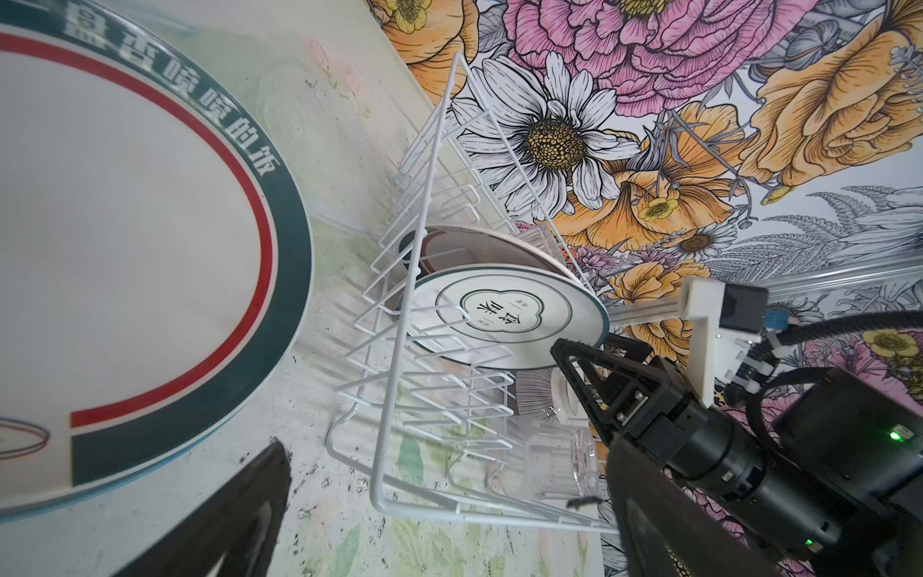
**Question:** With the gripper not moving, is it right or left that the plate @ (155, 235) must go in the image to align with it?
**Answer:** Right.

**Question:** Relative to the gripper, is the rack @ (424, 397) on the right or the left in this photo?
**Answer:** Left.

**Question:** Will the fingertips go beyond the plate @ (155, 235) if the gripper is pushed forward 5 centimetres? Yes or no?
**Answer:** No.

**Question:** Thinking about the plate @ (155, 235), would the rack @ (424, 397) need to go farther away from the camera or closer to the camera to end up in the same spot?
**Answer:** Closer.

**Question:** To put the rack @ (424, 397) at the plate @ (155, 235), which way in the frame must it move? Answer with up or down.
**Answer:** Up.

